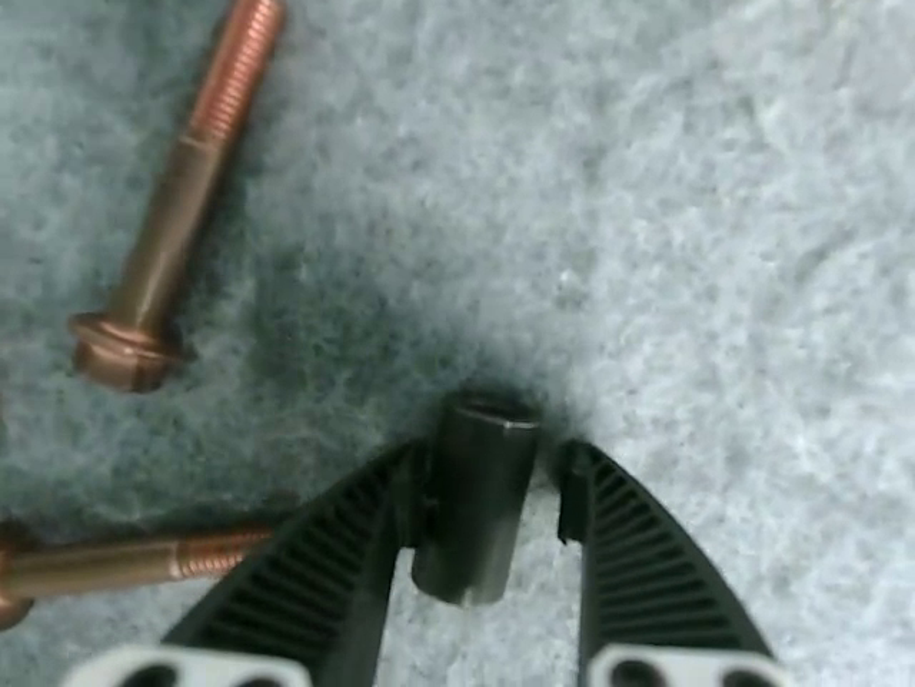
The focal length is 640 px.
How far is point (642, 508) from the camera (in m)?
0.100
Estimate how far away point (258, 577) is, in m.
0.087
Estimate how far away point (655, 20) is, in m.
0.107
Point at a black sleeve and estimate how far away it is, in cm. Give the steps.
Position in the image: (475, 494)
Endpoints: (424, 489), (522, 509)
Apparent span = √((522 - 424)² + (509 - 489)²) = 100 px
Real span ≈ 1.7 cm
Depth = focal length · real span / apparent span = 640 · 1.7 / 100 = 10.9 cm
